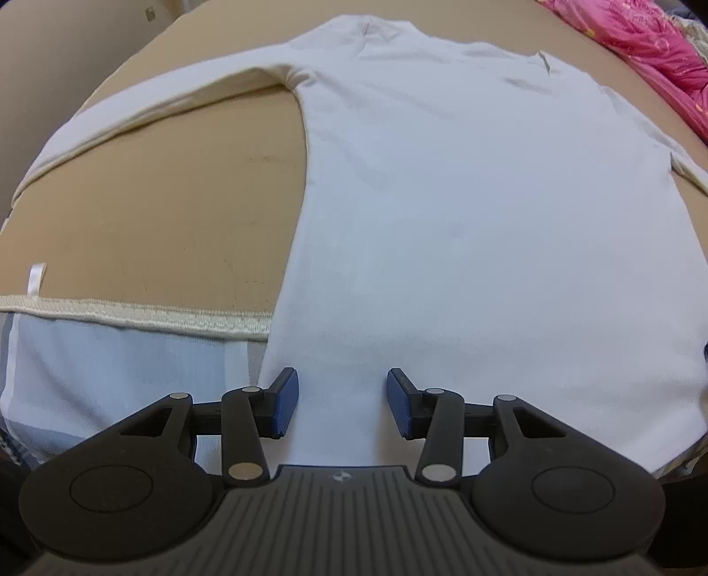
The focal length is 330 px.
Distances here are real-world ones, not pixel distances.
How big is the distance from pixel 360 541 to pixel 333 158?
0.697ft

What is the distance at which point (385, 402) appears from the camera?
0.148 meters

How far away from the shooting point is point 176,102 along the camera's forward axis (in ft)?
0.803

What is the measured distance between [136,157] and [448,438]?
30.5 centimetres

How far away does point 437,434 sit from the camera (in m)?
0.077

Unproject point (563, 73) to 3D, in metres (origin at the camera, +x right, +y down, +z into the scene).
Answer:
(0.334, -0.341, 0.330)

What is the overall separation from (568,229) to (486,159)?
81 mm

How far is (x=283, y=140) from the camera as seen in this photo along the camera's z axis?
225mm

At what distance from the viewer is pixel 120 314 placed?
161mm

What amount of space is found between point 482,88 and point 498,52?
173 mm

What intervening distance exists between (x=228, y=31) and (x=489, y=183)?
19.91 inches

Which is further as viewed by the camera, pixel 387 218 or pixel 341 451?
pixel 387 218

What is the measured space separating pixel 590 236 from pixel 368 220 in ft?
0.562

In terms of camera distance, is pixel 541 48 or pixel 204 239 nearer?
pixel 204 239

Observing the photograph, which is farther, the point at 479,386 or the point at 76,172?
the point at 76,172

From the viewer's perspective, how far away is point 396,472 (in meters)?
0.061

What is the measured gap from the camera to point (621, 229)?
19.9 cm

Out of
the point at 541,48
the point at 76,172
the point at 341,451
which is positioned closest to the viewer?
the point at 341,451

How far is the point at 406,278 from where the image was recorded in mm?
173

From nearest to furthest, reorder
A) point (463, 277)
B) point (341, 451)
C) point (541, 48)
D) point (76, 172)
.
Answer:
point (341, 451) < point (463, 277) < point (76, 172) < point (541, 48)

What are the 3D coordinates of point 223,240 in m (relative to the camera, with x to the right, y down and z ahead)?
(-0.073, -0.035, 0.189)

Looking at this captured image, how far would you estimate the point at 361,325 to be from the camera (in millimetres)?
161

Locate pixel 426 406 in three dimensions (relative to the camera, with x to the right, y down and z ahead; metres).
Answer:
(0.027, 0.036, 0.101)
